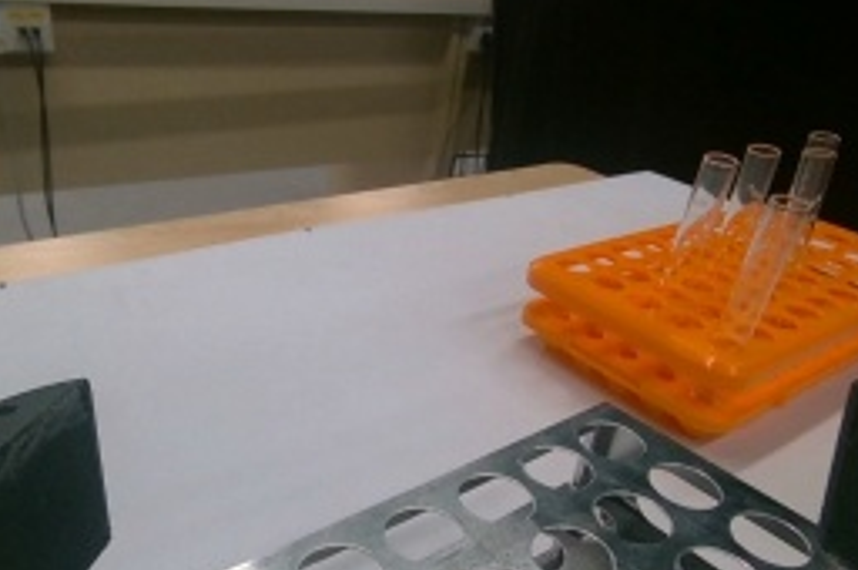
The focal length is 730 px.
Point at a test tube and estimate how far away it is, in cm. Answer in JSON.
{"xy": [782, 229], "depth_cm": 27.5}
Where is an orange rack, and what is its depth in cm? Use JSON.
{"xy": [628, 320], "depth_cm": 33.3}
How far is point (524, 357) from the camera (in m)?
0.38
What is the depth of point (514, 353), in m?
0.39
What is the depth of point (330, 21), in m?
1.64
